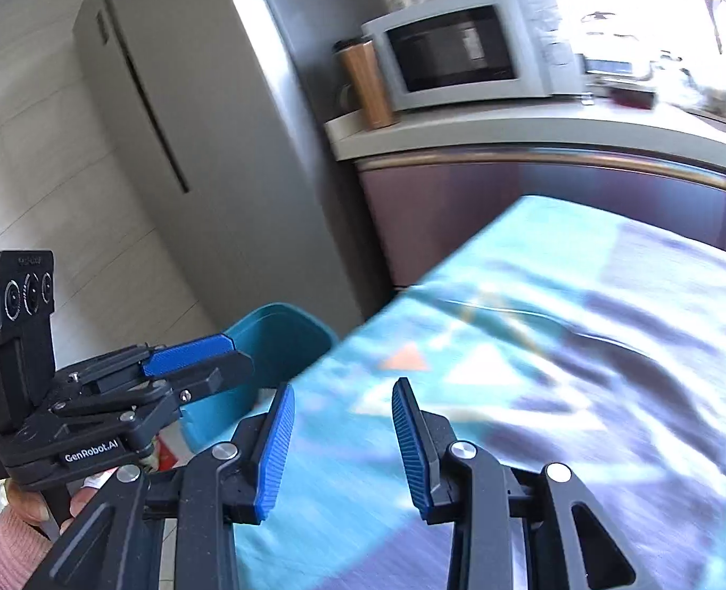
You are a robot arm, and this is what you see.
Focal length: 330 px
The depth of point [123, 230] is 98.5cm.
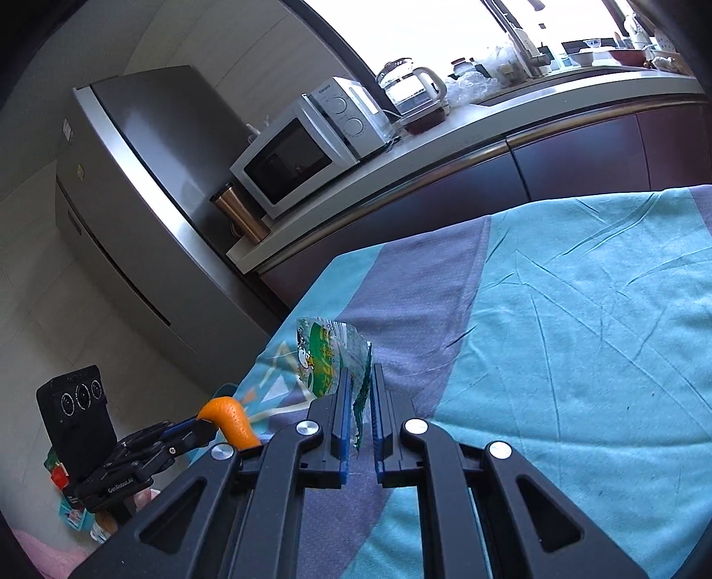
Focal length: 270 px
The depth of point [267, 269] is 73.1cm.
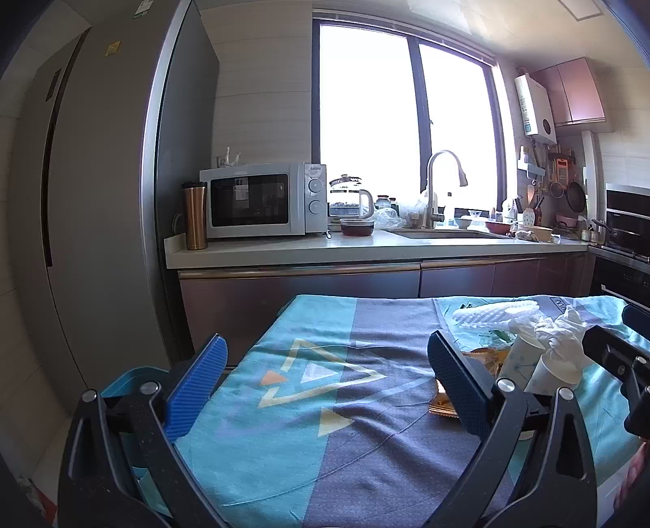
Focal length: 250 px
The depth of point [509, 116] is 122.6cm.
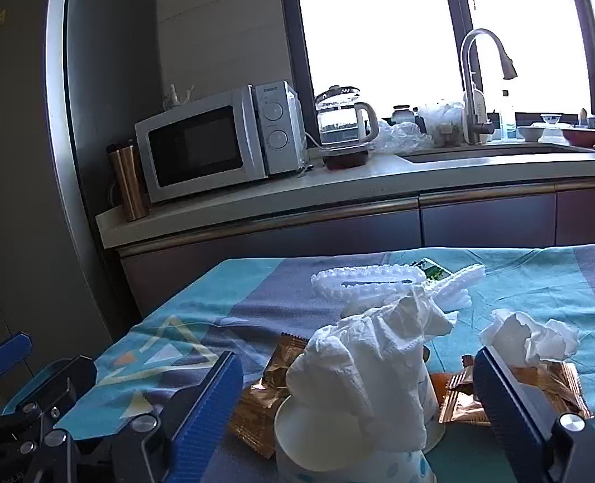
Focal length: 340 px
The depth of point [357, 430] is 11.5cm.
